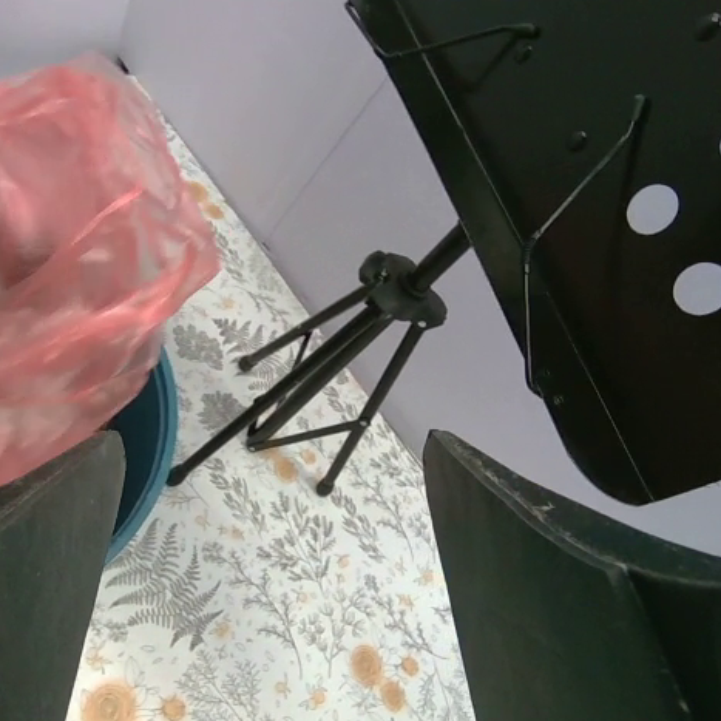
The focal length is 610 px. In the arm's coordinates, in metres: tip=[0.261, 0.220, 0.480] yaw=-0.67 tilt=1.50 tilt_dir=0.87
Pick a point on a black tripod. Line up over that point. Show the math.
Black tripod: pixel (396, 286)
Spot straight below the gripper: (34, 685)
Offset right in the image ≈ 0.165 m
Offset up in the image ≈ 0.241 m
Image right, in the arm's axes = (cos(yaw), sin(yaw)) = (cos(-0.67), sin(-0.67)) = (0.784, -0.621)
Image up, in the arm's axes = (-sin(yaw), cos(yaw)) = (0.621, 0.784)
Move = offset right × image right + offset up × image up = 0.165 × (0.784, -0.621) + 0.241 × (0.621, 0.784) = (0.279, 0.086) m
New position = tip + move = (0.261, 0.220) + (0.279, 0.086) = (0.540, 0.306) m
Distance to move = √(0.279² + 0.086²) = 0.292 m
Lined up already (within 0.02 m)? 0.292 ≥ 0.02, so no
